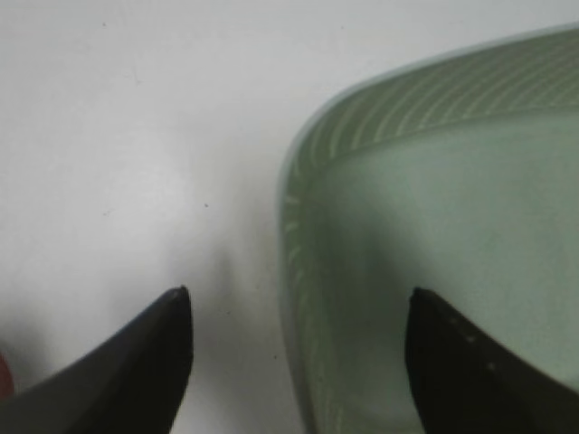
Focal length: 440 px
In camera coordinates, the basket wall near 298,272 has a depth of 193 mm.
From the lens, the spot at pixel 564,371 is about 206 mm away.
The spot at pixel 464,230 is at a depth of 202 mm.
